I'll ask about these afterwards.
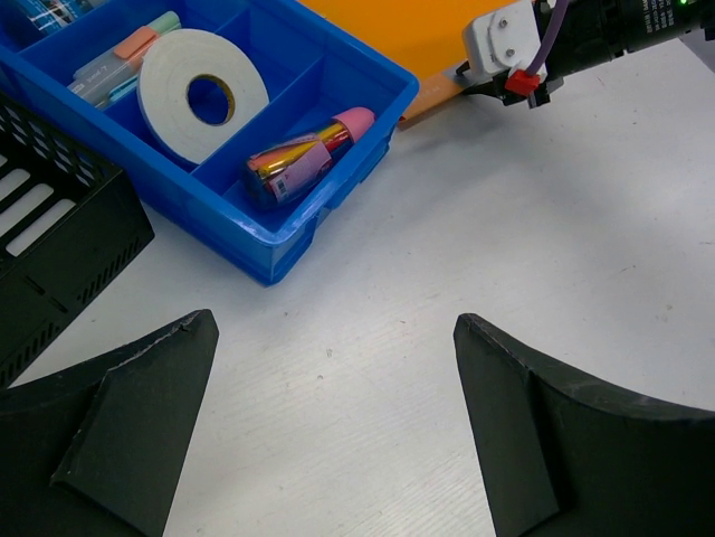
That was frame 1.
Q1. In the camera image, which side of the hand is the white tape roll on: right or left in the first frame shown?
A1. Left.

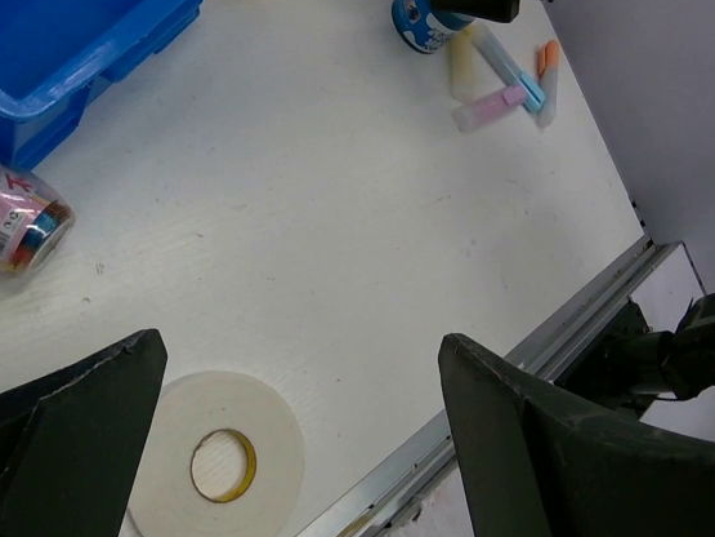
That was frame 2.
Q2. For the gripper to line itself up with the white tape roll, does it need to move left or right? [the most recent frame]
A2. Left.

